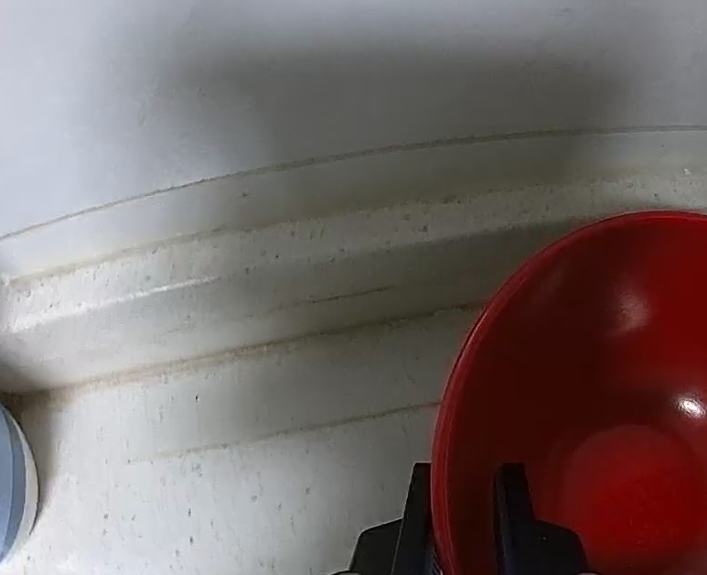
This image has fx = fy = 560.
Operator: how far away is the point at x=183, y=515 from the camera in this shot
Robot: Around 160 millimeters
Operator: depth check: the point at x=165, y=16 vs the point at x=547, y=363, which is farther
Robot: The point at x=547, y=363
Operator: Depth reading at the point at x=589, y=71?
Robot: Around 117 millimeters
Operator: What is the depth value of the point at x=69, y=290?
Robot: Around 147 millimeters
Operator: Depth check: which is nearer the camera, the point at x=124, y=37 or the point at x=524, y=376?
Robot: The point at x=124, y=37
